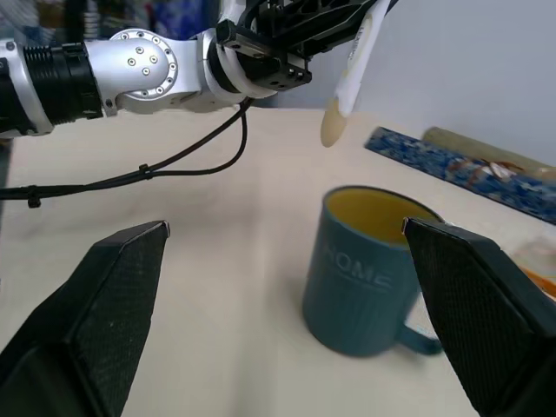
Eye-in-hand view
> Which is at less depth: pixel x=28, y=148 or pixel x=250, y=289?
pixel x=250, y=289
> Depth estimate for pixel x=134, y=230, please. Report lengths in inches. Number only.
3.3
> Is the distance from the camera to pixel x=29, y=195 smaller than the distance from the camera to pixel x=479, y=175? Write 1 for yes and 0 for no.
1
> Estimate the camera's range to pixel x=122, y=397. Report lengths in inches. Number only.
2.7
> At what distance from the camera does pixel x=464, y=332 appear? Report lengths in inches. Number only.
2.8
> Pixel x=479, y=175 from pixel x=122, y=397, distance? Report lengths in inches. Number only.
24.7
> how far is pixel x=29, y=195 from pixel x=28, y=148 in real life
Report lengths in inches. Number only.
7.2
